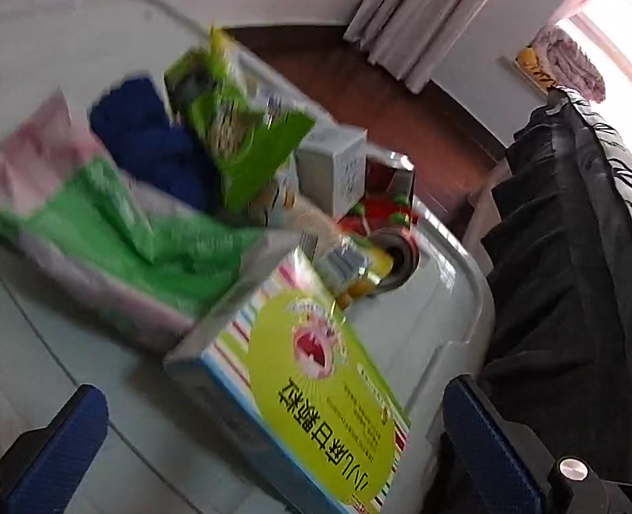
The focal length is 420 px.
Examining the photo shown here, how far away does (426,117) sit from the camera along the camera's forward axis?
178.3cm

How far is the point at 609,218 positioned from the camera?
13.89 inches

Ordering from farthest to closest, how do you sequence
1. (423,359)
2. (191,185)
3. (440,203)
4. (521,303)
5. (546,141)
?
(440,203)
(546,141)
(521,303)
(423,359)
(191,185)

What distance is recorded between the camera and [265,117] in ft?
0.864

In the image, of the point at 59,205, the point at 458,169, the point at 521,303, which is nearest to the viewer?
the point at 59,205

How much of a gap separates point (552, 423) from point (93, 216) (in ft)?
1.019

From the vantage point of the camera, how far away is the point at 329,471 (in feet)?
0.607

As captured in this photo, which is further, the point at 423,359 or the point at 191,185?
the point at 423,359

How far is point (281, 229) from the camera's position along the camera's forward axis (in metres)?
0.273

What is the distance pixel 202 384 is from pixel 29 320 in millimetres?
117

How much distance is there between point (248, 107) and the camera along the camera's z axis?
0.263 m

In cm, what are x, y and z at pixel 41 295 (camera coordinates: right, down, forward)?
(-16.0, 2.1, 20.3)

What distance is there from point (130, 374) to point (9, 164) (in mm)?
140

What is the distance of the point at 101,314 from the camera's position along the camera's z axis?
0.660 feet

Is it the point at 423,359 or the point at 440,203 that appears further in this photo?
the point at 440,203

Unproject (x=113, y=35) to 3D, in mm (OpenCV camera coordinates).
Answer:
(-232, -266, 397)

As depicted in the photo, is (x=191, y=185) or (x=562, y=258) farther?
(x=562, y=258)

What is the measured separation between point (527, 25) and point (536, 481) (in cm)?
213.1

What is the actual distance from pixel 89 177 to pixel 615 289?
37.9 centimetres

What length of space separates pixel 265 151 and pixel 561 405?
10.38 inches

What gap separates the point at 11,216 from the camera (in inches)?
6.60

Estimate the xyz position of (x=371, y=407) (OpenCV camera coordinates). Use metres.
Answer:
(0.033, 0.085, 0.225)

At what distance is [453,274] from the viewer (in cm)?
43.6
